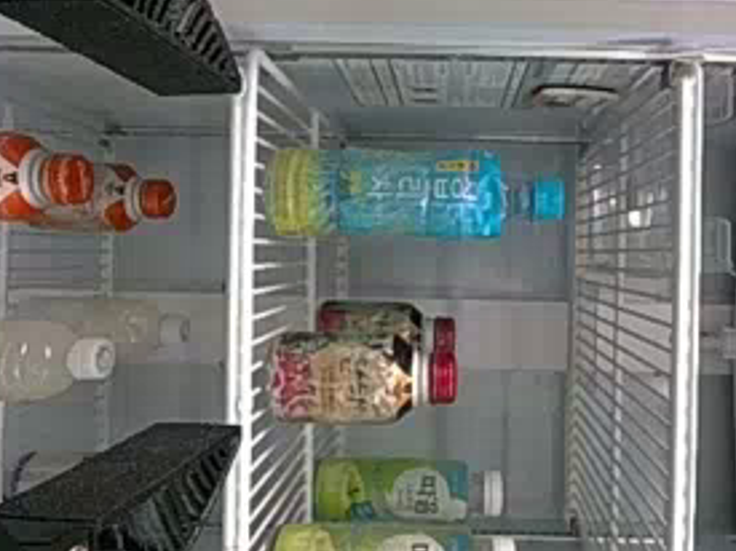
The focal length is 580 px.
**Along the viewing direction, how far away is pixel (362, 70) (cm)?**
Somewhere near 44.5 centimetres.

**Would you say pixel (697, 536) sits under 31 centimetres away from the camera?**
no

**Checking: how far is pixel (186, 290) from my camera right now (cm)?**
Roughly 75.5 centimetres.

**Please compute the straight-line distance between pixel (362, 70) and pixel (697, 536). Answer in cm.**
About 66.6 centimetres apart.

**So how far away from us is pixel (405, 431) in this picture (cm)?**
72.7 centimetres, roughly.

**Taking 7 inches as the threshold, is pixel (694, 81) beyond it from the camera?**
yes

